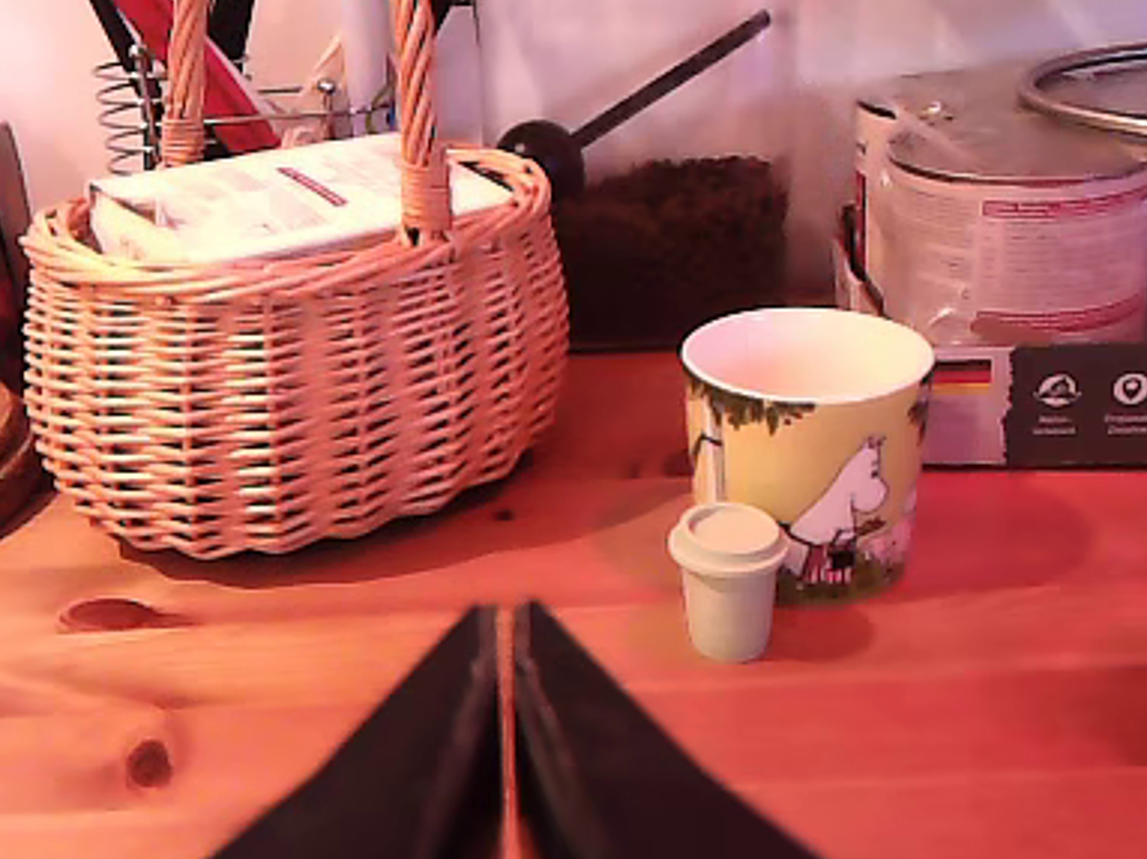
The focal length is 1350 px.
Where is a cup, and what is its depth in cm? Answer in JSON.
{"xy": [807, 408], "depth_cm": 40.7}
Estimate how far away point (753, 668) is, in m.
0.42
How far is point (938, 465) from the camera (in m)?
0.52
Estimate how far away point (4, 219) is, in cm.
66.2
